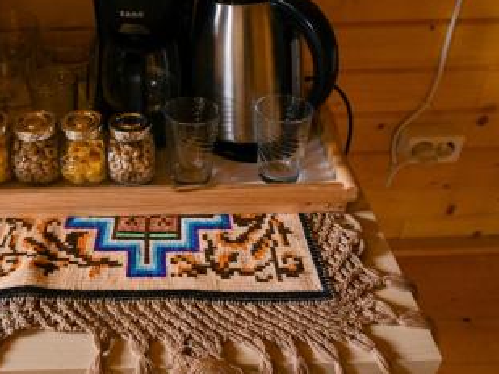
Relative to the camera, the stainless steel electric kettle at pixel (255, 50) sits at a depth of 0.89 meters.
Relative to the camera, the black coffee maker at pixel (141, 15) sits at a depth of 0.86 meters.
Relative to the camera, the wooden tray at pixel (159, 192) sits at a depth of 0.86 meters.
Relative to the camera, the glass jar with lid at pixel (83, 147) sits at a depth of 0.88 meters.
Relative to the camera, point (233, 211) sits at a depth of 0.88 meters.
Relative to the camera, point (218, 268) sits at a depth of 0.81 meters.
